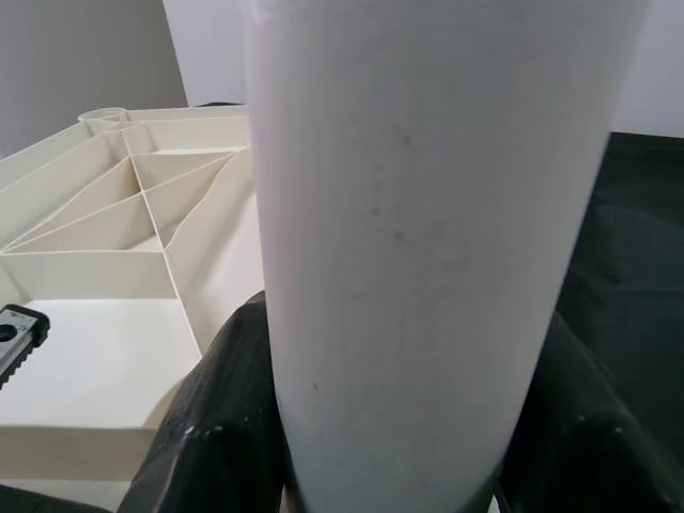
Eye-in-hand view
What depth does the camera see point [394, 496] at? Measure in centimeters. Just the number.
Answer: 5.6
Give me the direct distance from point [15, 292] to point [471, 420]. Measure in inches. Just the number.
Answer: 12.3
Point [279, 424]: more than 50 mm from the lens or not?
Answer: Yes
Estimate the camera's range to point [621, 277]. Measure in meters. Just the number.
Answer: 0.271
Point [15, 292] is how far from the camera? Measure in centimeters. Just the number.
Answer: 27.2
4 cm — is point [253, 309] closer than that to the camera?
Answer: No
